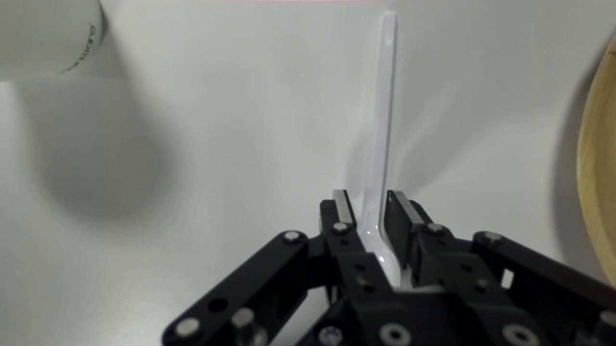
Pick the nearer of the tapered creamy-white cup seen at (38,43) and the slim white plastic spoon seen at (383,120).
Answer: tapered creamy-white cup
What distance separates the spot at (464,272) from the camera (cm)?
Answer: 9.3
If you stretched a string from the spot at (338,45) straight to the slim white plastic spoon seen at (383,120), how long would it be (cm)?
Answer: 4.2
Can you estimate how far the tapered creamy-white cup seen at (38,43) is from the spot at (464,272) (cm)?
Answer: 16.5
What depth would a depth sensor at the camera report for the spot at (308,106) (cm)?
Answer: 16.4
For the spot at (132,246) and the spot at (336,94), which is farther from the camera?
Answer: spot at (132,246)
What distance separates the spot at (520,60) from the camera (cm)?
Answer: 15.5
